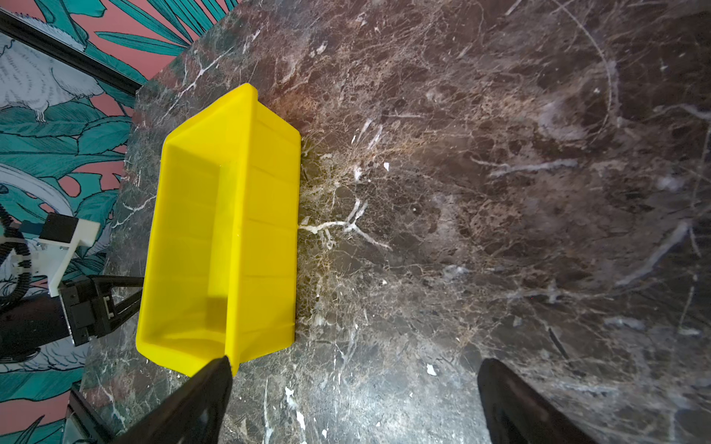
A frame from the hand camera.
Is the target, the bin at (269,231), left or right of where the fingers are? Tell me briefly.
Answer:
The answer is left.
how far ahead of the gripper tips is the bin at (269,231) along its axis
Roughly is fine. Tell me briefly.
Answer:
14 cm along the approach axis.
